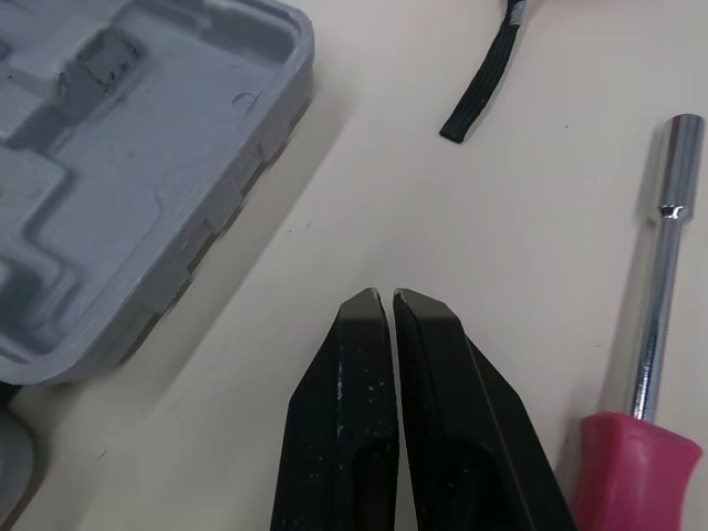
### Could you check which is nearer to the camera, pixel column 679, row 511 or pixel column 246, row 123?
pixel column 679, row 511

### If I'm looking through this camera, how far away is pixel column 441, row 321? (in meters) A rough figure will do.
0.08

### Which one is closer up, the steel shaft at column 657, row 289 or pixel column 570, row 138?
steel shaft at column 657, row 289

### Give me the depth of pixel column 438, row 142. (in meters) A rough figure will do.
0.13

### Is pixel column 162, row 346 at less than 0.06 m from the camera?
no

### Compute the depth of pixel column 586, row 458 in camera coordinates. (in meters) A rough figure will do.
0.09

